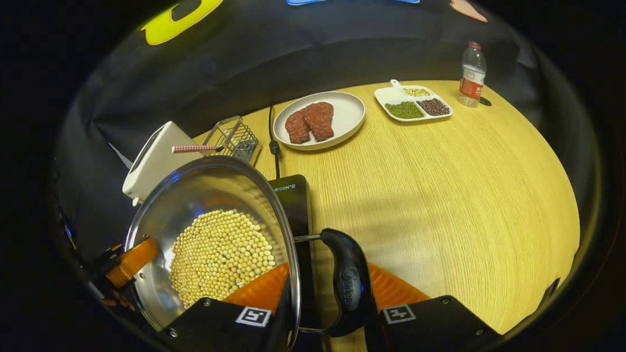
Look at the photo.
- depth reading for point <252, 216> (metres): 0.191
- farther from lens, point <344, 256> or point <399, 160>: point <399, 160>
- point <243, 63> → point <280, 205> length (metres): 0.472
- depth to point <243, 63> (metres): 0.372
